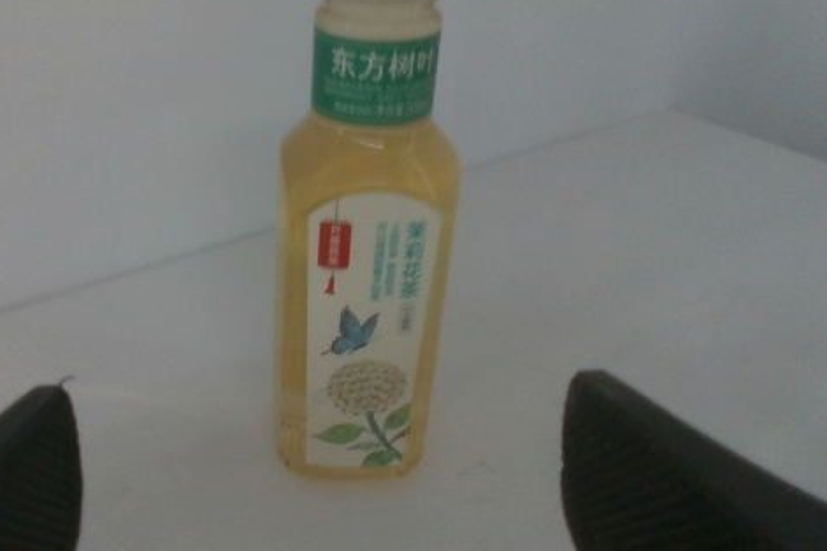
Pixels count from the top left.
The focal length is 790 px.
what's the forward distance to the tea bottle from the fingertips along the approach axis
1. 8.5 cm
2. 13.9 cm
Answer: 2.
State whether the tea bottle appears left or right of the gripper.
1. right
2. left
Answer: 1.
